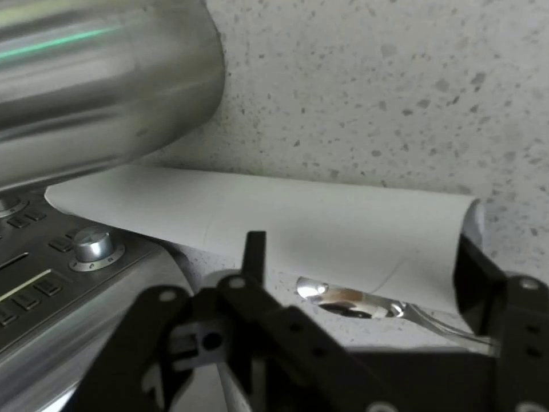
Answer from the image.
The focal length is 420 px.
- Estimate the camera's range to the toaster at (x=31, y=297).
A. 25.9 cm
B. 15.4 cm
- A
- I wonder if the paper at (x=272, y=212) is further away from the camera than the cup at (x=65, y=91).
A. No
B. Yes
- B
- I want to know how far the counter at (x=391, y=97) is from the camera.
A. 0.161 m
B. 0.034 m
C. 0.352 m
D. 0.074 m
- A
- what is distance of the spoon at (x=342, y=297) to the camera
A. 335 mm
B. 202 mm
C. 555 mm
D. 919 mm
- B
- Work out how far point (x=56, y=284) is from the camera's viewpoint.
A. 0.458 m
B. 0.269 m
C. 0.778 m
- B
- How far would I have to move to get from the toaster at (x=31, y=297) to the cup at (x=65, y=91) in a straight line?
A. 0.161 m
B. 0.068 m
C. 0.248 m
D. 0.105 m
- A
